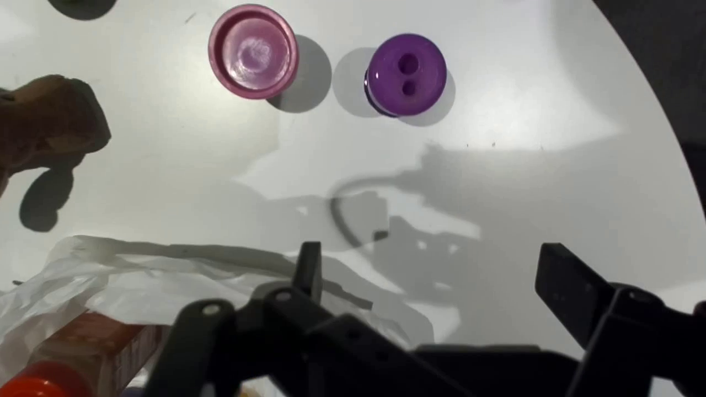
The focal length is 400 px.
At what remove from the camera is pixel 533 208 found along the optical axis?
1.010 ft

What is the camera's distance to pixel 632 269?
0.319 metres

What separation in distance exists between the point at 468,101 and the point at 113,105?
25.2 cm

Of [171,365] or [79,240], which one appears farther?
[79,240]

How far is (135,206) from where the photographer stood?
0.301 meters

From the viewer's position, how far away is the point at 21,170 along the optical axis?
29.2 cm

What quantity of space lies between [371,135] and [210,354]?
0.734 feet

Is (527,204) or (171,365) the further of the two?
(527,204)

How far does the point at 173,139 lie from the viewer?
0.958 feet

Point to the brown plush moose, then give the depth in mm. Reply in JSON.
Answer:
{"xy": [55, 118], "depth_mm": 257}

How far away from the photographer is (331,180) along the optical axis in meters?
0.301

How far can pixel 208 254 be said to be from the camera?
309mm

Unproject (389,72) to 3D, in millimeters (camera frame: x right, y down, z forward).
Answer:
(19, -73, 229)

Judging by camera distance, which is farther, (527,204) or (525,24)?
(527,204)

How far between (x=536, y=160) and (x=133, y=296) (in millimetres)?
292

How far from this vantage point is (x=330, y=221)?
0.307 m

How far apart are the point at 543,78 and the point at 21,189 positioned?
1.267ft

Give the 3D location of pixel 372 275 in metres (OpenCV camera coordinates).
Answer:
(0.014, 0.059, 0.316)
